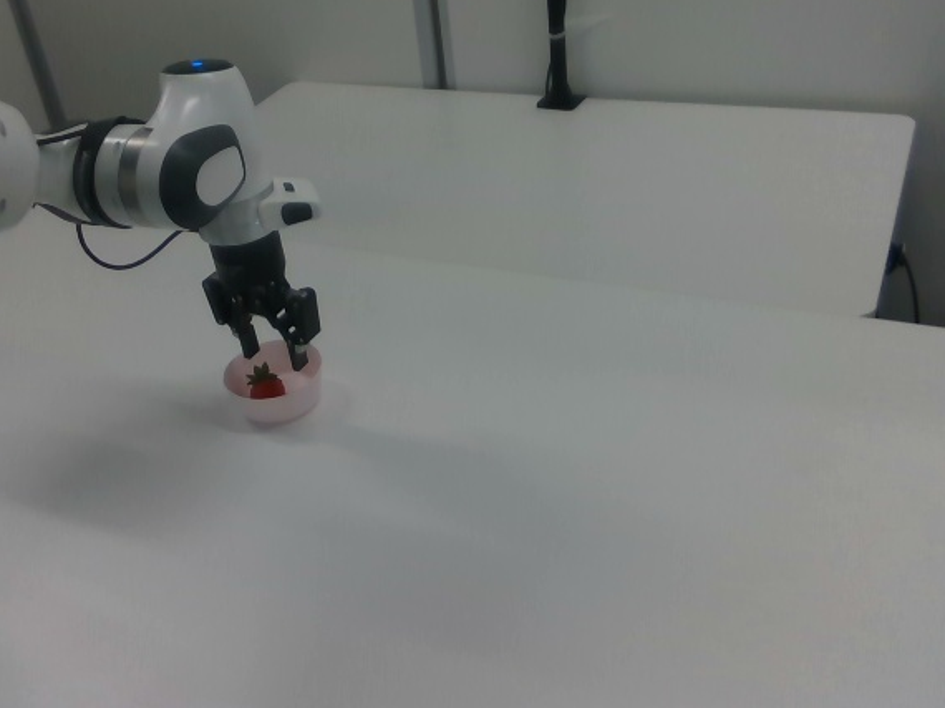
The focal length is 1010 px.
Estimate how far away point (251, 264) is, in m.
1.049
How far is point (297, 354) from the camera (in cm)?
112.2
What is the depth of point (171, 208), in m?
0.905
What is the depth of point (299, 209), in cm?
103.7
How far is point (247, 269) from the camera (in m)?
1.051
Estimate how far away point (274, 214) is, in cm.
102.9
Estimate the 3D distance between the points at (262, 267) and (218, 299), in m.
0.107
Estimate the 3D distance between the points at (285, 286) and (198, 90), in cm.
24.2
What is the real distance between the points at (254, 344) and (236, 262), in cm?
15.4
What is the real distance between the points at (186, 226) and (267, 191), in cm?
12.3
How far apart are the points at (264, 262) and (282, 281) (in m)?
0.036
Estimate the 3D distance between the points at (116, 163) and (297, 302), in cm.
24.7
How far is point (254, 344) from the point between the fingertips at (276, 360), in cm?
3.6
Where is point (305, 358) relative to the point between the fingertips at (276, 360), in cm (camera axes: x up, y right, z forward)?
0.3, 3.7, -2.7
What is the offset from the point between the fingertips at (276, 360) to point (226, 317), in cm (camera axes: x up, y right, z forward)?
5.0, -5.6, -0.7
